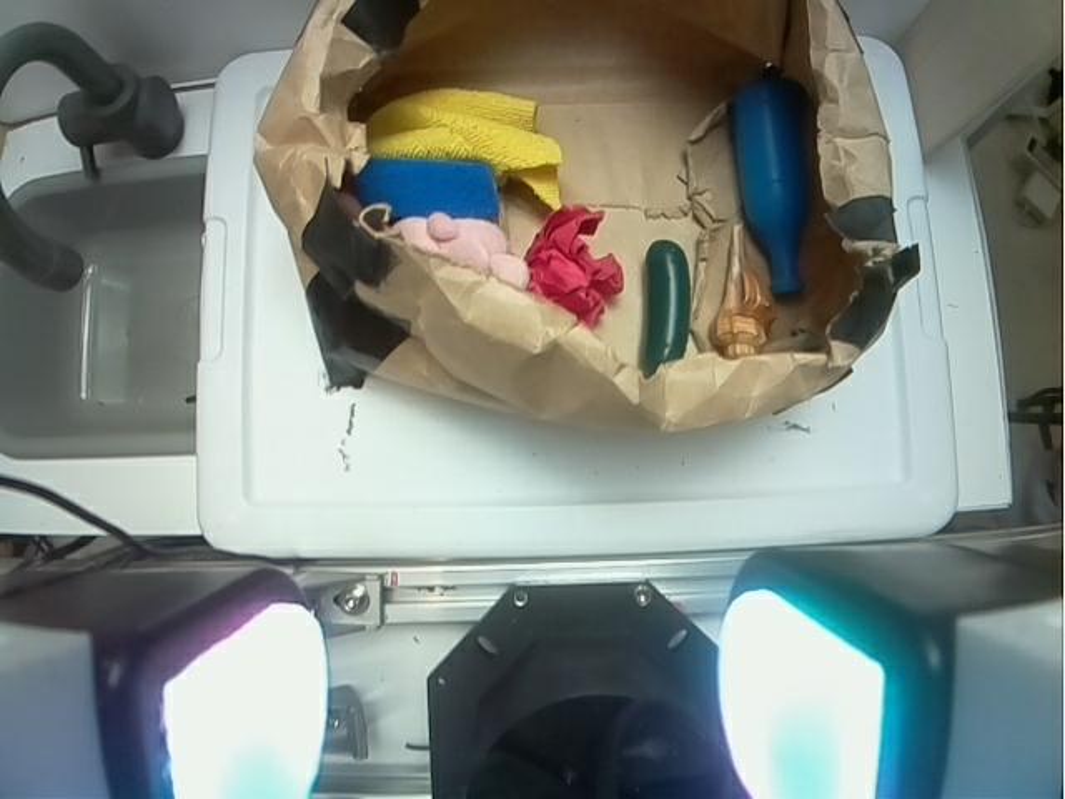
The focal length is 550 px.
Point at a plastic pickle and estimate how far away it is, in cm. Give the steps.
Location: (664, 305)
Edge pixels: (644, 308), (689, 310)
Size in the image = √((689 − 644)² + (310 − 308)²) = 45 px
Real size ≈ 2.2 cm
Depth = focal length × real size / size in the image = 550 × 2.2 / 45 = 26.9 cm
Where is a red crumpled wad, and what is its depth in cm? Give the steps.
Location: (574, 263)
Edge pixels: (538, 234), (623, 286)
Size in the image = √((623 − 538)² + (286 − 234)²) = 100 px
Real size ≈ 5.1 cm
Depth = focal length × real size / size in the image = 550 × 5.1 / 100 = 28.1 cm
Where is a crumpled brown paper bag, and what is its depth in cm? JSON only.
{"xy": [501, 333], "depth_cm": 18.8}
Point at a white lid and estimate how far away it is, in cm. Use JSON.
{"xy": [566, 476], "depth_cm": 28.9}
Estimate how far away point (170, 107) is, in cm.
32.7
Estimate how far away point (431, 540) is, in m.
0.288
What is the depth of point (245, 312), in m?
0.302
